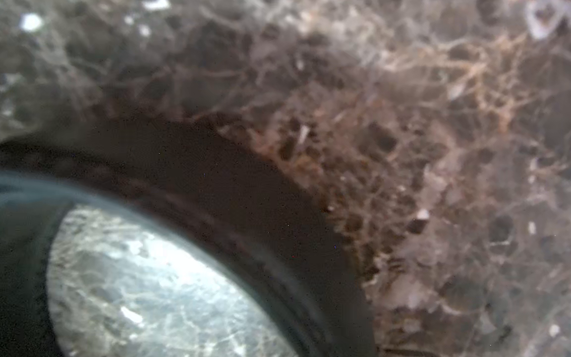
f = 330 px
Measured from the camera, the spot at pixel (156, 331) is 10 cm away.
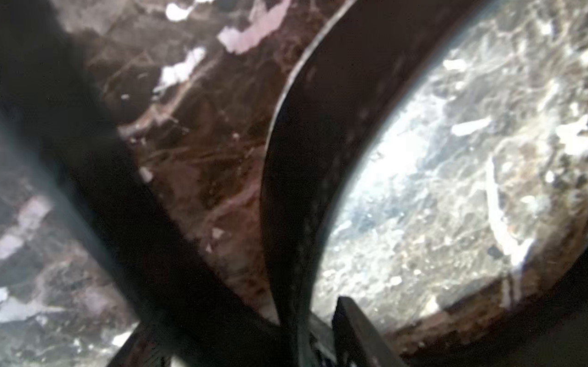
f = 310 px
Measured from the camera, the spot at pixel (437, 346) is 15 cm away.
